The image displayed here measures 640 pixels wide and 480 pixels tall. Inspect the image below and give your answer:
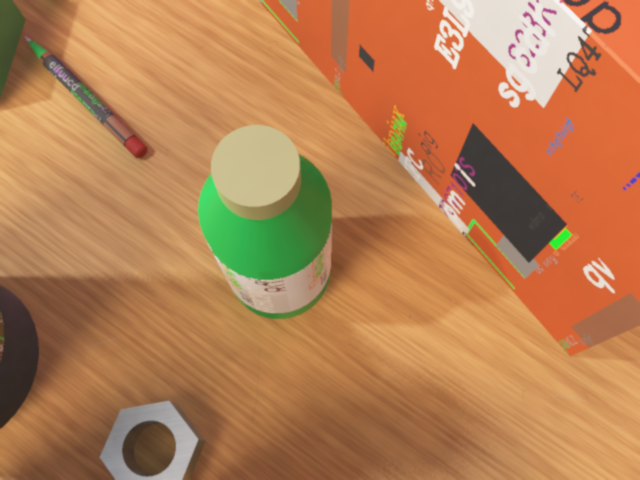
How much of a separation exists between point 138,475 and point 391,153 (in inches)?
8.07

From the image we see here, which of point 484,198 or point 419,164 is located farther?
point 419,164

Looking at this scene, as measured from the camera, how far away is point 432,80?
0.29 m

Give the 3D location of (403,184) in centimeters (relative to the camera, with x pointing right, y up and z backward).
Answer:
(4.5, 3.0, -37.2)

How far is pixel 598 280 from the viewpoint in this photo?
27.2 cm

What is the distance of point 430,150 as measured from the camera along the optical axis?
1.087 feet

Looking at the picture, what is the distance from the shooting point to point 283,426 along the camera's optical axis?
1.096 feet

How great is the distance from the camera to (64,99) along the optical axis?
0.39 m

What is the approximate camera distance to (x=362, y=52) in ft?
1.08

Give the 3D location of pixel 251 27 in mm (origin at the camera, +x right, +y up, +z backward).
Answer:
(-40, 123, -403)

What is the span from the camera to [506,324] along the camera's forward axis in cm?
34.9

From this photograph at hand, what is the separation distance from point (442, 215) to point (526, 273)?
6.0 cm

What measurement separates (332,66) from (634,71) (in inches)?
8.13

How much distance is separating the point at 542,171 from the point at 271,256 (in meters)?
0.10

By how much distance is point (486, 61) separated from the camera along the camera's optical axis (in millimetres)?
243

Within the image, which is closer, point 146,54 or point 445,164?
point 445,164

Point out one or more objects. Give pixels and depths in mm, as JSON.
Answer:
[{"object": "pen", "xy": [90, 101], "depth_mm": 379}]

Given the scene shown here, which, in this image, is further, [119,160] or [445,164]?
[119,160]
